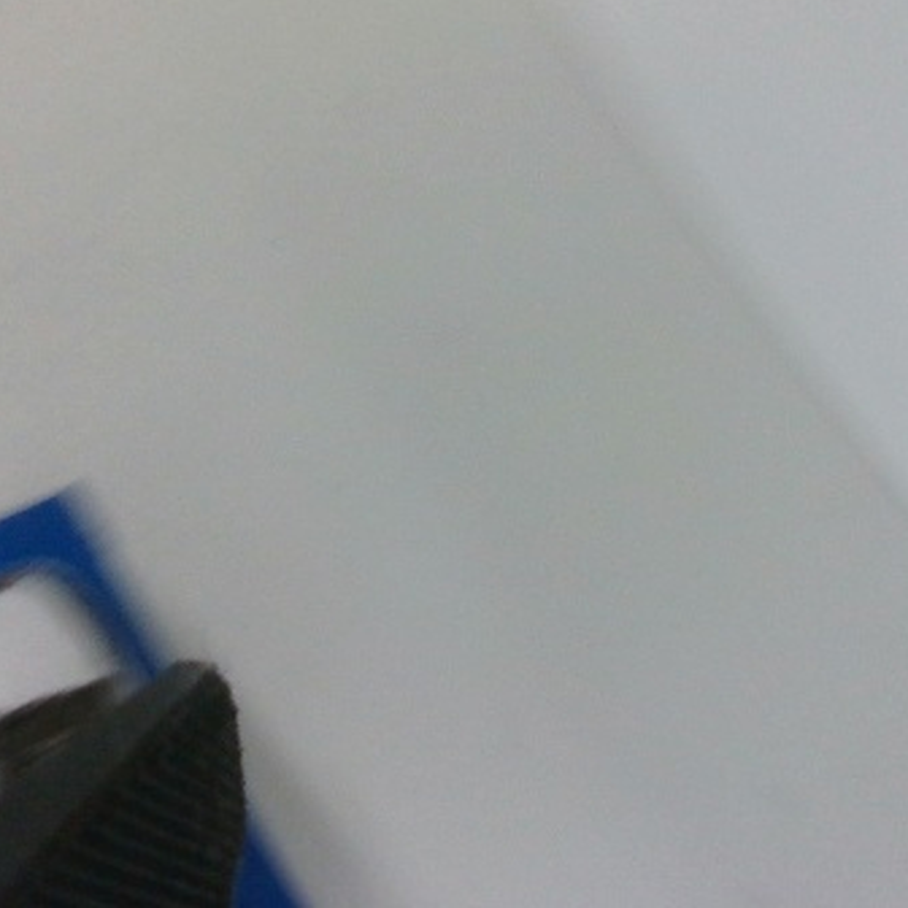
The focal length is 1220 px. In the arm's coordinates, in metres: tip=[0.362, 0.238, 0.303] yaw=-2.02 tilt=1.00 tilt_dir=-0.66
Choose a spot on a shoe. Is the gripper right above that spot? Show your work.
Shoe: pixel (4, 666)
Spot straight below the gripper: below the picture
Offset right in the picture ≈ -0.092 m
Offset up in the picture ≈ 0.111 m
Picture right, in the arm's axes = (cos(yaw), sin(yaw)) = (cos(-2.02), sin(-2.02)) = (-0.434, -0.901)
Picture up, in the arm's axes = (-sin(yaw), cos(yaw)) = (0.901, -0.434)
Move = offset right · picture right + offset up · picture up = -0.092 · (-0.434, -0.901) + 0.111 · (0.901, -0.434) = (0.140, 0.035) m
Target = tip + move = (0.362, 0.238) + (0.140, 0.035) = (0.502, 0.273) m
Length of the move = √(0.140² + 0.035²) = 0.144 m
Lined up (within 0.02 m)? 0.144 ≥ 0.02, so no
